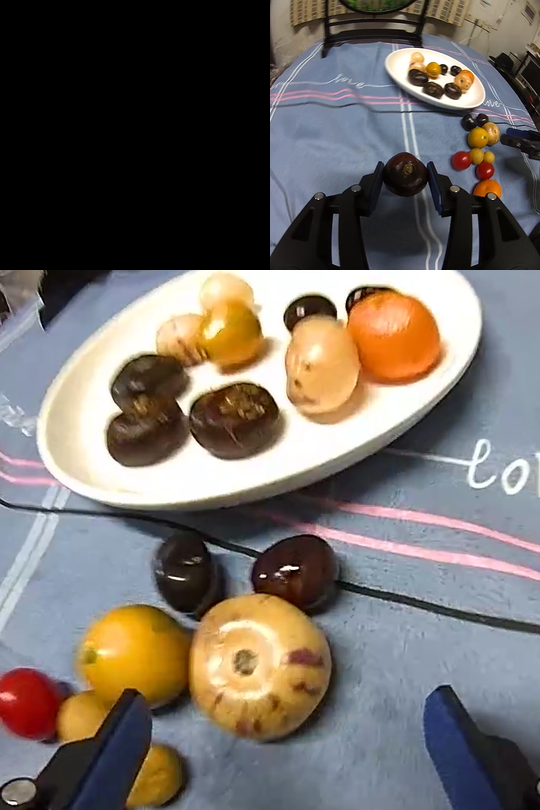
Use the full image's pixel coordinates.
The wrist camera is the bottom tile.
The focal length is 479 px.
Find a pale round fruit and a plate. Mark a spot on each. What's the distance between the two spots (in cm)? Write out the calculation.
Pale round fruit: at (261, 666), depth ≈ 13.8 cm
Plate: at (450, 374), depth ≈ 17.5 cm
Offset in the image plane ≈ 13.1 cm
Depth offset = 17.5 - 13.8 = 3.7 cm
Distance = sqrt(offset in the image plane^2 + depth offset^2) = sqrt(13.1^2 + 3.7^2) = 13.6 cm
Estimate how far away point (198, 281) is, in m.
0.310
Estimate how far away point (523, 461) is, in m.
0.180
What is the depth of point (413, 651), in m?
0.156
